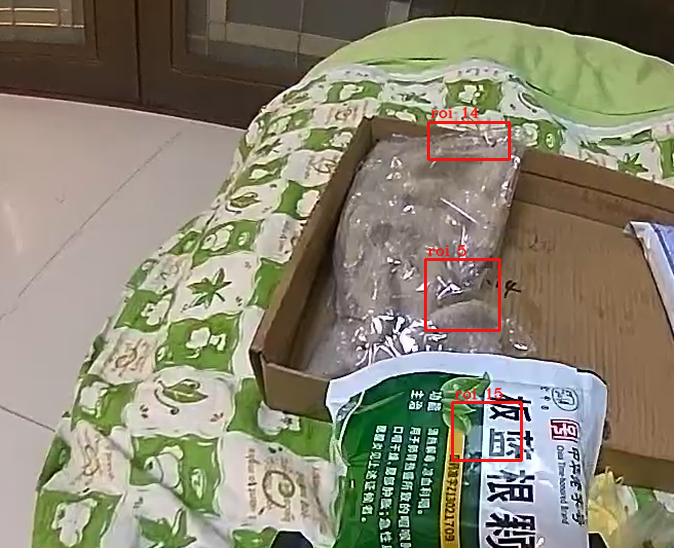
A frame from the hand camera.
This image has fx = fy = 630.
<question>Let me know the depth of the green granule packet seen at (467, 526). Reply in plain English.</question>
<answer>The camera depth at the green granule packet seen at (467, 526) is 9.9 cm.</answer>
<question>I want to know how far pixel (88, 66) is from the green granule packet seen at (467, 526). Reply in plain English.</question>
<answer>The actual distance between pixel (88, 66) and the green granule packet seen at (467, 526) is close to 155.3 cm.</answer>
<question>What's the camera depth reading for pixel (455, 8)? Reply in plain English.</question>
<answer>From where the picture was taken, pixel (455, 8) is about 107.5 cm away.</answer>
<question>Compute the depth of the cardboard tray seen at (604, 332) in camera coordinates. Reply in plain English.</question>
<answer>The range from the camera to the cardboard tray seen at (604, 332) is 32.3 cm.</answer>
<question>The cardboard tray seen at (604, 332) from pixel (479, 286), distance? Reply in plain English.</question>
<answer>Between the cardboard tray seen at (604, 332) and pixel (479, 286), the distance is 7.8 cm.</answer>
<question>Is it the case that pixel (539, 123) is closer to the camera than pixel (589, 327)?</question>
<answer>no</answer>
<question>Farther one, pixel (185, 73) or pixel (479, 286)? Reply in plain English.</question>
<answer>Comparing pixel (479, 286) and pixel (185, 73), the more distant object is pixel (185, 73).</answer>
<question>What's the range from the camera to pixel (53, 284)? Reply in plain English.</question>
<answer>The camera is separated from pixel (53, 284) by 98.2 cm.</answer>
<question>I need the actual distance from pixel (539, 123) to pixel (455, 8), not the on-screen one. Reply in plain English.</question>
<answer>The direct distance between pixel (539, 123) and pixel (455, 8) works out to 72.6 cm.</answer>
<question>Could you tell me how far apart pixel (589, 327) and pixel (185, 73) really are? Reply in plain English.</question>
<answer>The actual distance between pixel (589, 327) and pixel (185, 73) is close to 122.8 cm.</answer>
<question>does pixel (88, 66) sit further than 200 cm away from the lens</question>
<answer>no</answer>
